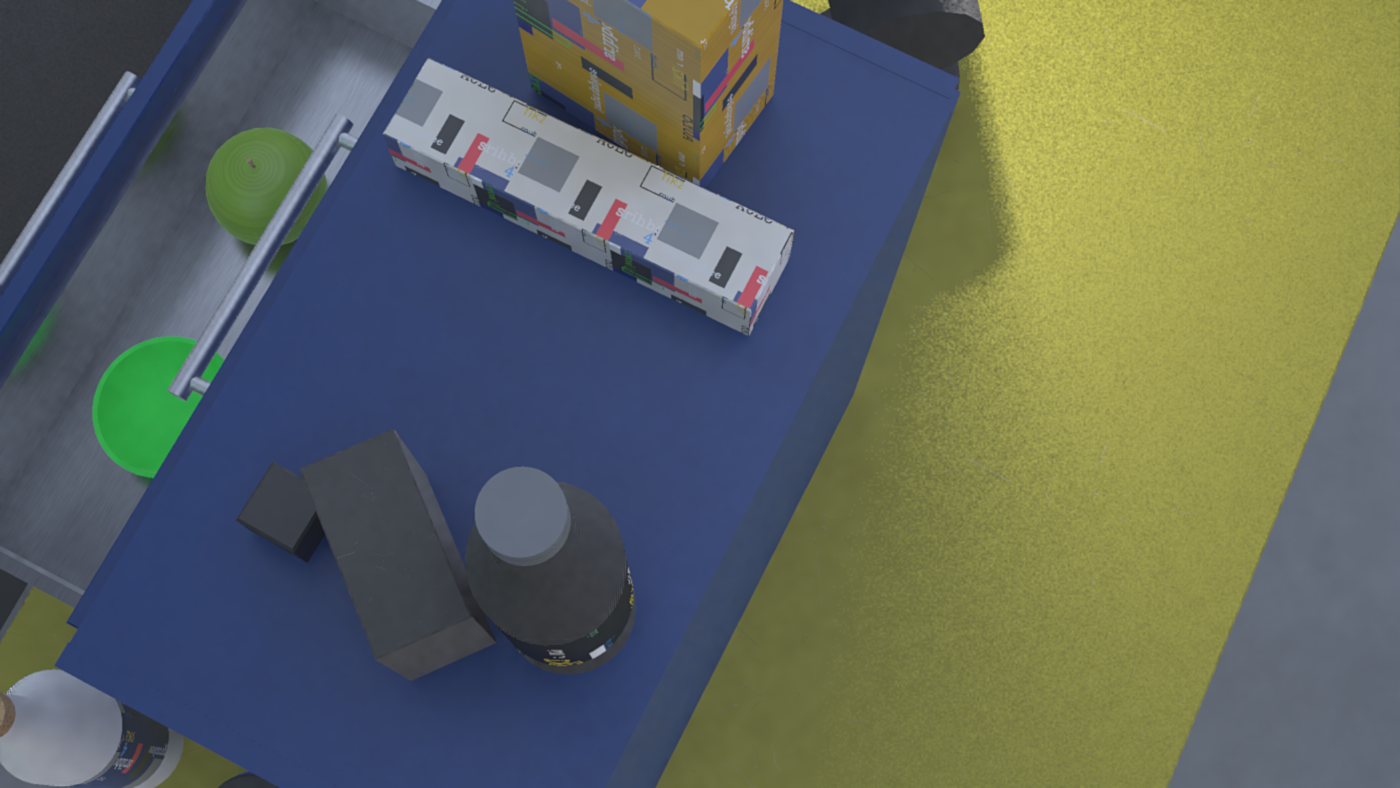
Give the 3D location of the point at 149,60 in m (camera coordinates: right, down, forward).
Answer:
(-0.573, -0.347, 1.798)

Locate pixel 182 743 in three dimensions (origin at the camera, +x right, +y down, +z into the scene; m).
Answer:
(-0.401, 0.271, 1.338)

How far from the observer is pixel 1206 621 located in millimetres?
1368

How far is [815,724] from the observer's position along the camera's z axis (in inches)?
53.02

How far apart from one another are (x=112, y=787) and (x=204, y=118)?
51.7 cm

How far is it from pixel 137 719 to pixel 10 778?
91.4cm

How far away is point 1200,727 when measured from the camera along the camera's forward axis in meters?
2.043

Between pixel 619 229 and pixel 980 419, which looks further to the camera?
pixel 980 419

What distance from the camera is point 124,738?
1.202m

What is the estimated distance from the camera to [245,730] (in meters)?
0.770

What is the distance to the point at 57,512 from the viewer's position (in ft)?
3.358

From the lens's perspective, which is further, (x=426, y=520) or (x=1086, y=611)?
(x=1086, y=611)

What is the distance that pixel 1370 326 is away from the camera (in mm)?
2171

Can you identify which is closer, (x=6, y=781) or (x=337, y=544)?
(x=337, y=544)

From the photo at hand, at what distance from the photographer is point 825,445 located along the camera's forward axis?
1350mm

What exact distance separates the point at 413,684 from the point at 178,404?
34.3 cm

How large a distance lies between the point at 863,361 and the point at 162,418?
1.672 feet

